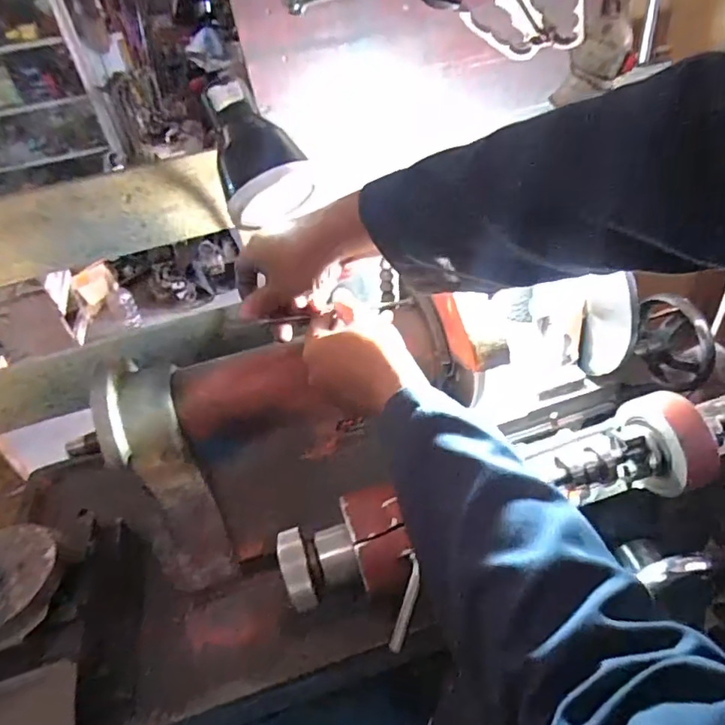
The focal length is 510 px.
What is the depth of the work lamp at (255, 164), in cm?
44.4
